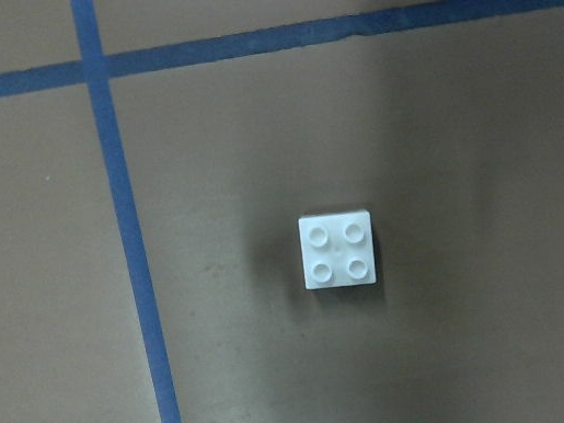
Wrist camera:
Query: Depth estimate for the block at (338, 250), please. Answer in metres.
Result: Close to 0.225 m.
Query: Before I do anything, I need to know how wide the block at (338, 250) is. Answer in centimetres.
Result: 3.1 cm wide.
